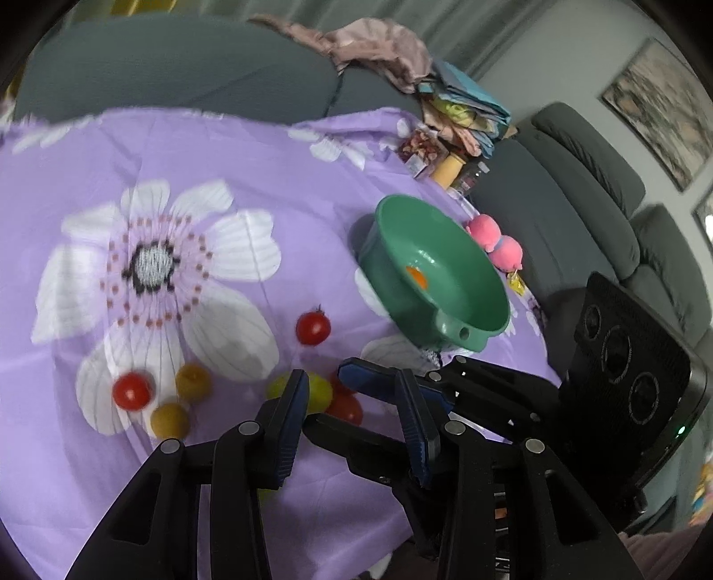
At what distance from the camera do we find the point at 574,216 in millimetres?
671

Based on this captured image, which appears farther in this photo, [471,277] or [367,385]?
[471,277]

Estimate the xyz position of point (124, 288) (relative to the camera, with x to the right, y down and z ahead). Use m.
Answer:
(-0.174, -0.013, 0.153)

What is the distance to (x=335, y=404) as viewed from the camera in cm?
19.4

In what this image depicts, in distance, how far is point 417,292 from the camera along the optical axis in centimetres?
22.5

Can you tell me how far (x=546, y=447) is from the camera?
0.060m

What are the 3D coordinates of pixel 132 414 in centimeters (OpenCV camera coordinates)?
(-14.5, 7.1, 12.5)

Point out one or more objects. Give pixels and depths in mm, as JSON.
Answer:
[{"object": "green fruit", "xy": [322, 393], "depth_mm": 182}, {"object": "red tomato", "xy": [350, 408], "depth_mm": 193}, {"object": "purple flowered cloth", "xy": [290, 188], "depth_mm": 337}, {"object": "green bowl", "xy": [379, 268], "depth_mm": 259}]

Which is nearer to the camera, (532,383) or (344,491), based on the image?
(532,383)

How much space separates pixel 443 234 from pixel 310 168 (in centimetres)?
22.9

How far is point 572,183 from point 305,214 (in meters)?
0.988

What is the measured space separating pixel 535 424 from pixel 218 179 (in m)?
0.356

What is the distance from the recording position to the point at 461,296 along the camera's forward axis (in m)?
0.380

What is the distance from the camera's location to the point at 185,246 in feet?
0.638

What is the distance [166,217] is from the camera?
0.187 m

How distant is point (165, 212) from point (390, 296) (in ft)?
0.734

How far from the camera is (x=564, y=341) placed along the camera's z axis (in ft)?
1.856

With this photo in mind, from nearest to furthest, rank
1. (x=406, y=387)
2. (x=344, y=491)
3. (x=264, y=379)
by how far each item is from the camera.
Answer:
1. (x=406, y=387)
2. (x=344, y=491)
3. (x=264, y=379)
